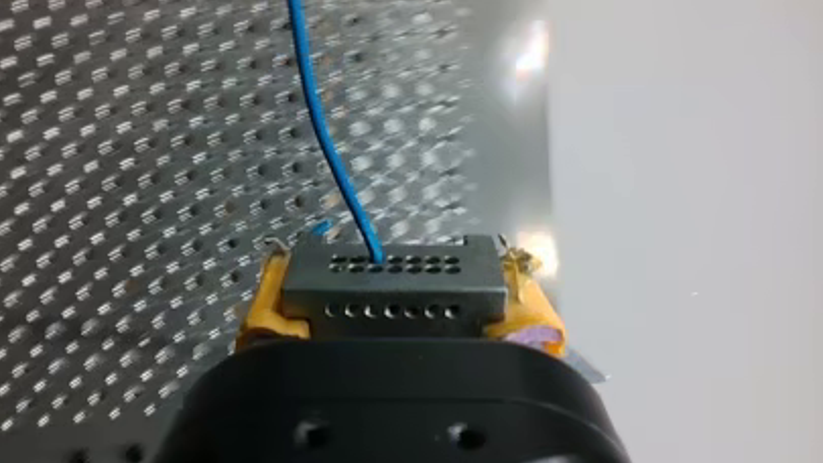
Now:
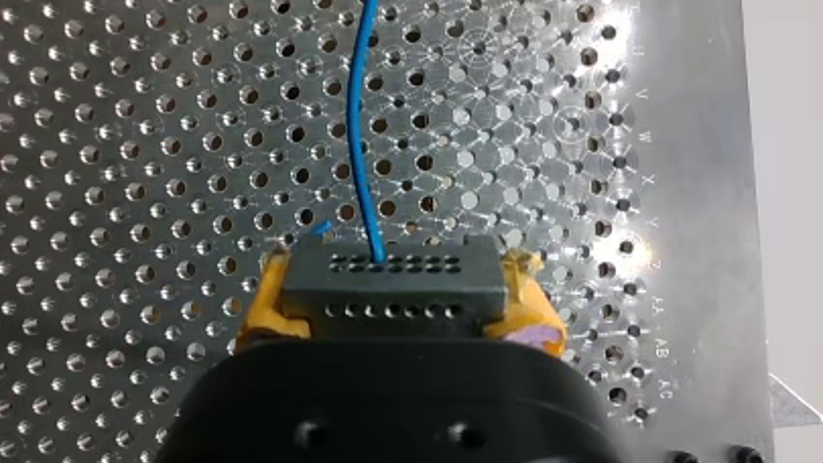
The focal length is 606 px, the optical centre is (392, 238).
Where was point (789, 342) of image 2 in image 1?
[583, 316]
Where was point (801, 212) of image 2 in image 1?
[591, 214]
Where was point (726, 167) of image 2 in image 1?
[530, 178]
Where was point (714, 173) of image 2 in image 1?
[521, 182]
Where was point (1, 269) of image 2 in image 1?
out of view
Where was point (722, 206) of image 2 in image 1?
[527, 208]
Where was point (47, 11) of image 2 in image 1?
out of view
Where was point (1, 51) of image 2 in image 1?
out of view
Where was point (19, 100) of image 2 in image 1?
out of view
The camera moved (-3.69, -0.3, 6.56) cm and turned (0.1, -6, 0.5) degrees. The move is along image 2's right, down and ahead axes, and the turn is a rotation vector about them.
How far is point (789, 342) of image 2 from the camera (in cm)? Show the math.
In image 1: (583, 316)
Lens distortion: small
Corrected for the turn = (583, 316) rotated by (-0.1, 6, -0.5) degrees = (656, 318)
Shift in x = 656 - 789 = -133 px
Pixels from centre = 656 - 392 = 264 px
Depth = (focal length × move right - pixels from centre × move ahead) / shift = (606 × (-3.69) - 264 × 6.56) / (-133) = (-2236.14 - 1731.84) / (-133) = -3967.98 / (-133) = 29.8 cm
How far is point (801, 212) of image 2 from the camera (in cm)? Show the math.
In image 1: (591, 214)
Lens distortion: small
Corrected for the turn = (591, 214) rotated by (-0.1, 6, -0.5) degrees = (664, 212)
Shift in x = 664 - 801 = -137 px
Pixels from centre = 664 - 392 = 272 px
Depth = (focal length × move right - pixels from centre × move ahead) / shift = (606 × (-3.69) - 272 × 6.56) / (-137) = (-2236.14 - 1784.32) / (-137) = -4020.46 / (-137) = 29.3 cm
